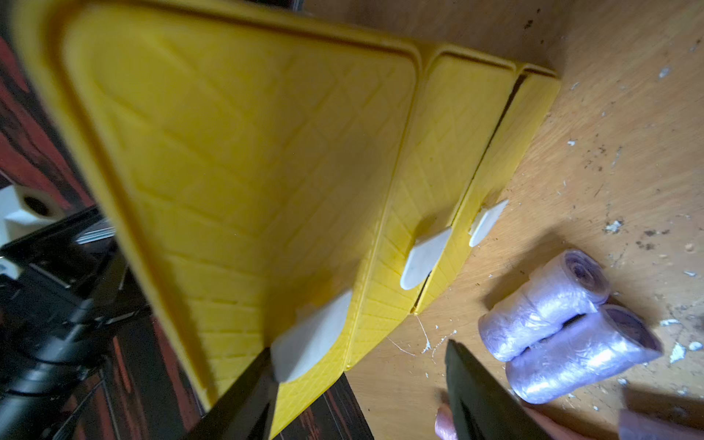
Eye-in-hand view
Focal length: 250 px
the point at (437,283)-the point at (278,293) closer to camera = the point at (278,293)
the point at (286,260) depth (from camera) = 73 millimetres
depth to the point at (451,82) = 83 millimetres
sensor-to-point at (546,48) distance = 163 millimetres
